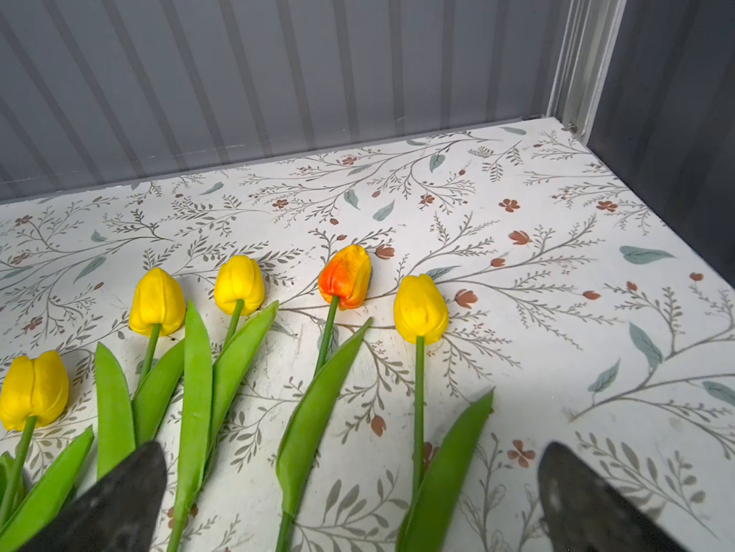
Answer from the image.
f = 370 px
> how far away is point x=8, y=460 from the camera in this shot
The depth is 21.3cm.
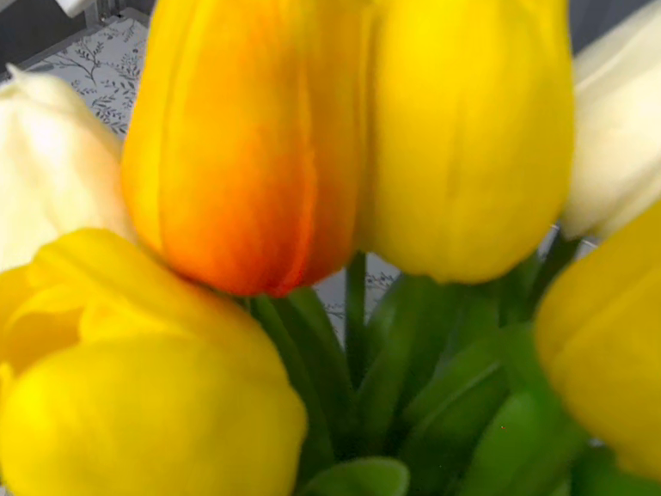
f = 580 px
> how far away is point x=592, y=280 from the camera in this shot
The depth is 8.5cm.
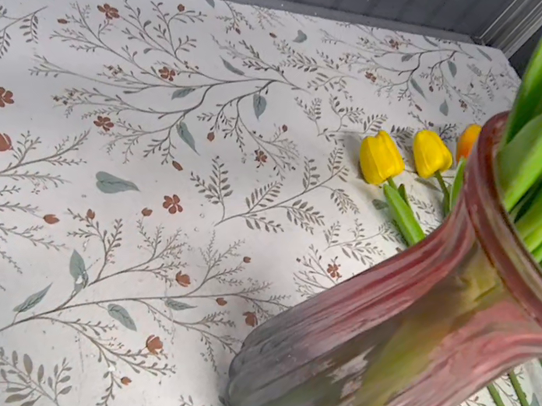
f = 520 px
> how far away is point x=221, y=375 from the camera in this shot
The depth is 33.5cm.
